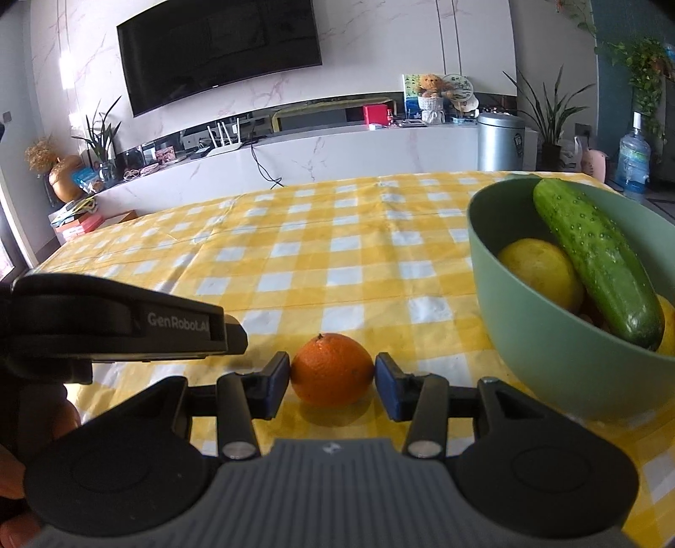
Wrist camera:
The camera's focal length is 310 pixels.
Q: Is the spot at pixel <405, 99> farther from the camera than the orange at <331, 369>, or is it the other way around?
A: the spot at pixel <405, 99>
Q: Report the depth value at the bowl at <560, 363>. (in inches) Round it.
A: roughly 4 in
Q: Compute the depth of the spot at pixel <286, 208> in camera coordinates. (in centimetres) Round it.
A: roughly 42 cm
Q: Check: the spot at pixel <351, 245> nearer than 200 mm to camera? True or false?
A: false
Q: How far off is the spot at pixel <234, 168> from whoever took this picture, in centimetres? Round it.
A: roughly 159 cm
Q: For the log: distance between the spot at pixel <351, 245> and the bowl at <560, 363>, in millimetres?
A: roughly 234 mm
